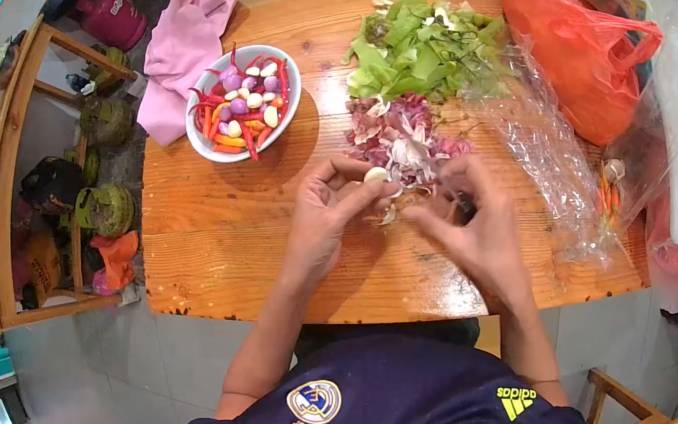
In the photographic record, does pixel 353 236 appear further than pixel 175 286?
No

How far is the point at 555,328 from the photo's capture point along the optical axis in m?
0.94

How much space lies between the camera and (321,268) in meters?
0.28

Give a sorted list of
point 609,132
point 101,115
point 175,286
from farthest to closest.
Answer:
1. point 101,115
2. point 175,286
3. point 609,132

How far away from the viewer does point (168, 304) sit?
1.315 ft

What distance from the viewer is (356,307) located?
356 mm

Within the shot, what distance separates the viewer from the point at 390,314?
35.1 centimetres

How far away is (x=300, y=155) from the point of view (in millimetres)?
388

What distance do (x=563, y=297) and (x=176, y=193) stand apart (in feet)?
1.84

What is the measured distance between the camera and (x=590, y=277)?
0.30 m

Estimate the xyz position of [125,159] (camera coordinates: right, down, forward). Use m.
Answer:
(-1.127, -0.290, 1.319)

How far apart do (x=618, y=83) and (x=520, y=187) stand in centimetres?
19.1

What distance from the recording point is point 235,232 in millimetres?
395

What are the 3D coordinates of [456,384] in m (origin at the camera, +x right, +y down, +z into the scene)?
(0.091, 0.137, 0.204)

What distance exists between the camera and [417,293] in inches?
13.66

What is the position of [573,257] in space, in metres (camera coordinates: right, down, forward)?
(0.303, 0.056, 0.311)

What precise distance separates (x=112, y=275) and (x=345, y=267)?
1.27m

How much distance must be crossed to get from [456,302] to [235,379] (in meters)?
0.28

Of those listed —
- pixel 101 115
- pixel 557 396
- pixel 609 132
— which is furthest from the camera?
pixel 101 115

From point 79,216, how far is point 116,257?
264 millimetres

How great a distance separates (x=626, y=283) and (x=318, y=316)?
1.479ft

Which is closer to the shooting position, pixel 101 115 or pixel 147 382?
pixel 101 115

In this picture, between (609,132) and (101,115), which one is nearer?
(609,132)
